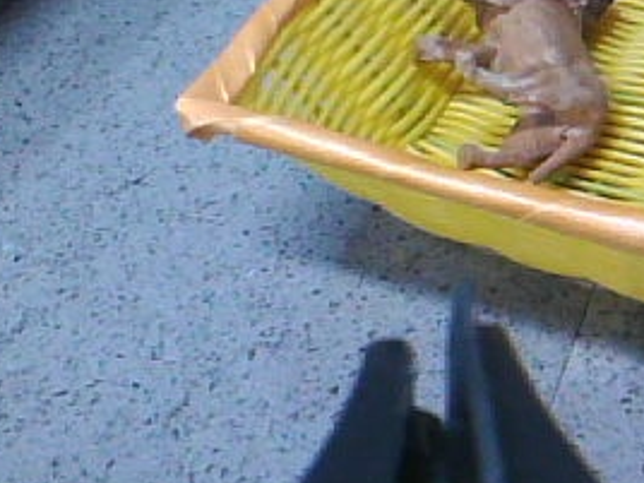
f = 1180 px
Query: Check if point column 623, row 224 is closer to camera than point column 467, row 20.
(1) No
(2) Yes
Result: 2
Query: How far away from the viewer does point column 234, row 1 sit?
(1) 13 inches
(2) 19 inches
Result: 2
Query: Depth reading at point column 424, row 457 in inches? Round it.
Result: 4 inches
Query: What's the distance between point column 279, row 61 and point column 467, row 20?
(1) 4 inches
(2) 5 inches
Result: 1
